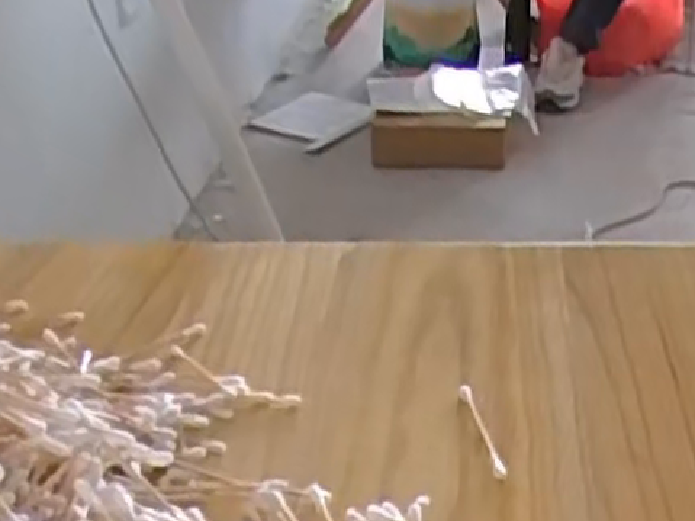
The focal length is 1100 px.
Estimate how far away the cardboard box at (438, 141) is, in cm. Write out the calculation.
Edge pixels: (370, 140), (505, 141)
True size ≈ 23.8 cm
Apparent size = √((505 - 370)² + (141 - 140)²) = 135 px
Distance = focal length · true size / apparent size = 1100 · 23.8 / 135 = 193.9 cm
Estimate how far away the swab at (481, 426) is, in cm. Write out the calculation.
Edge pixels: (461, 384), (504, 480)
True size ≈ 5.0 cm
Apparent size = √((504 - 461)² + (480 - 384)²) = 105 px
Distance = focal length · true size / apparent size = 1100 · 5.0 / 105 = 52.4 cm
